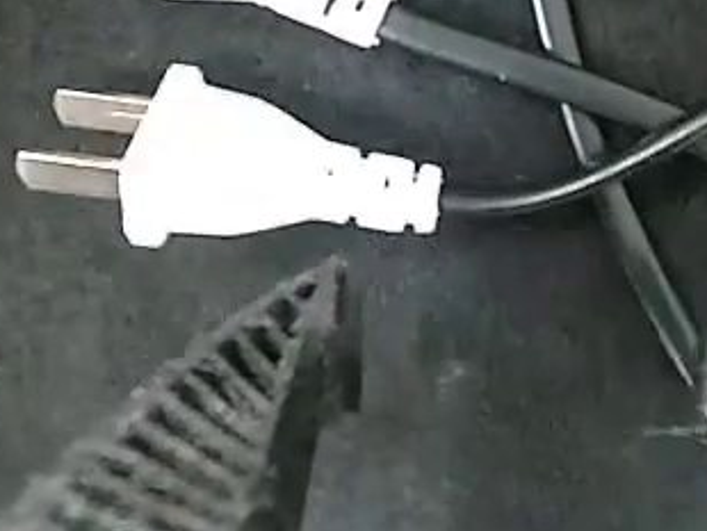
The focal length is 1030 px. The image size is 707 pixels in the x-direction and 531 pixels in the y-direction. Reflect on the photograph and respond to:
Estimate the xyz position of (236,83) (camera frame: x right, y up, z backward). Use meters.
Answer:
(-0.016, 0.025, -0.139)

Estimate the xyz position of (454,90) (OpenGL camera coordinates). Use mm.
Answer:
(13, 23, -133)

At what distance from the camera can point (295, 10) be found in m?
0.130

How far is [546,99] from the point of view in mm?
130

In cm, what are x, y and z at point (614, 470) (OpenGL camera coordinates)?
(3.5, -2.7, -14.1)

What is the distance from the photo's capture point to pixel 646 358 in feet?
0.446

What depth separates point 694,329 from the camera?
13.2 cm

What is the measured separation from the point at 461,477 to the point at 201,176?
0.055 metres

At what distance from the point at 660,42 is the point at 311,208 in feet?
0.159

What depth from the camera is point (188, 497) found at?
95 mm

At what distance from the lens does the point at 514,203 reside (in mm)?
130

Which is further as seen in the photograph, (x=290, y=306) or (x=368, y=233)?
(x=368, y=233)

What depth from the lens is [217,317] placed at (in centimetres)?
14.8

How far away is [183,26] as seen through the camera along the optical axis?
5.47 inches

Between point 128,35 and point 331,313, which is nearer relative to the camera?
point 331,313

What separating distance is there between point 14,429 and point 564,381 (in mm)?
81

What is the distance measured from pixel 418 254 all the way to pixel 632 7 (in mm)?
43

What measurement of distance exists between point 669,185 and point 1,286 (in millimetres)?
95

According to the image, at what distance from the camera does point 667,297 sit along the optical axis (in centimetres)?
13.0

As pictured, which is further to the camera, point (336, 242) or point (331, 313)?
point (336, 242)
